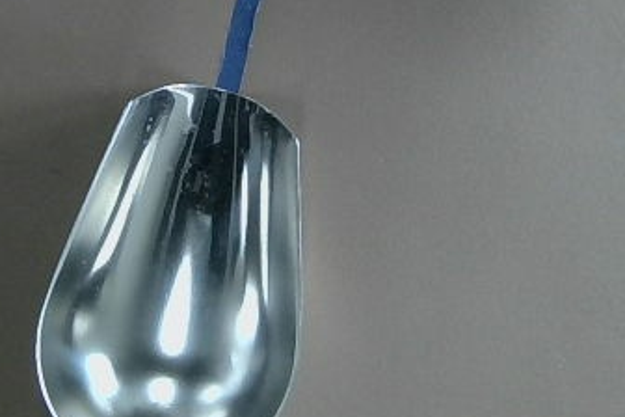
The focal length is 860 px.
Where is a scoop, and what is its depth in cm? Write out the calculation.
Location: (168, 321)
Opposite edges: (49, 289), (296, 351)
Size in pixels = √((296 - 49)² + (351 - 289)²) = 255 px
True size ≈ 9.8 cm
Distance from the camera = focal length · true size / size in pixels = 860 · 9.8 / 255 = 33.1 cm
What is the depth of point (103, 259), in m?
0.331
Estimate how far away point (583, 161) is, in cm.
35.9
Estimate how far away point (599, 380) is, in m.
0.360
